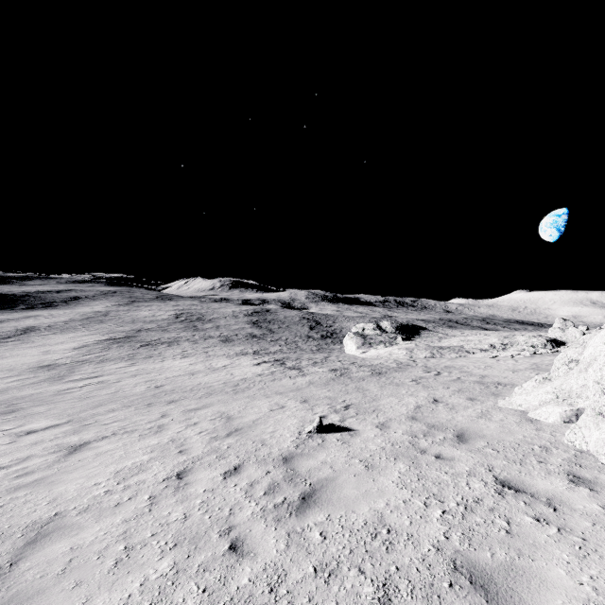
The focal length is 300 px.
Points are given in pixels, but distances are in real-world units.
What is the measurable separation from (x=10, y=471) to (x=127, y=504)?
13.6ft

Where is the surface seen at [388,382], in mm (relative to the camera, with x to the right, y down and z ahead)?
(4260, 3977, 15062)

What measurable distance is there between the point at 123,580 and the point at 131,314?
87.5m

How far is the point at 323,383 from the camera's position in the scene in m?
15.9

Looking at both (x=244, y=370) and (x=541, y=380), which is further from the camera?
(x=244, y=370)

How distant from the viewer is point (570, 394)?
26.0 ft

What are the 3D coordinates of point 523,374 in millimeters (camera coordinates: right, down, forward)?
(10301, 3375, 14117)

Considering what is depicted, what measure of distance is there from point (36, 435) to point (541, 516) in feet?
42.4

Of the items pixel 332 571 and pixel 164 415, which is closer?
pixel 332 571

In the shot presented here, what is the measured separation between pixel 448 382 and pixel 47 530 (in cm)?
1398

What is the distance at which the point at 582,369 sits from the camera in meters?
8.30

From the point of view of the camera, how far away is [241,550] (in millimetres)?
3820

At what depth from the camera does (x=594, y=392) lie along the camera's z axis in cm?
579

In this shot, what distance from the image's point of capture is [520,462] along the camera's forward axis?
5.41 metres

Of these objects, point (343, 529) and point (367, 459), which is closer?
point (343, 529)

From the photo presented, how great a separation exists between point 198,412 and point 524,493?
9.92 m

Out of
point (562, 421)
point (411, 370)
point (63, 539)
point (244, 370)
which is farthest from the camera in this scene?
point (244, 370)

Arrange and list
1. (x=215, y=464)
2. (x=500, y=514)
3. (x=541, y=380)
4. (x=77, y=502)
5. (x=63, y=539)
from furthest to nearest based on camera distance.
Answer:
1. (x=541, y=380)
2. (x=215, y=464)
3. (x=77, y=502)
4. (x=63, y=539)
5. (x=500, y=514)

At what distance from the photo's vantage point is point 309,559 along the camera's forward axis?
357 cm

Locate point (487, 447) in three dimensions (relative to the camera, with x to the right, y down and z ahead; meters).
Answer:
(3.80, 2.98, 6.21)

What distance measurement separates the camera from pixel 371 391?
1288 centimetres

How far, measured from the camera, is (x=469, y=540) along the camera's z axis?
11.9ft

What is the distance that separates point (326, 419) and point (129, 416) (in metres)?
7.47
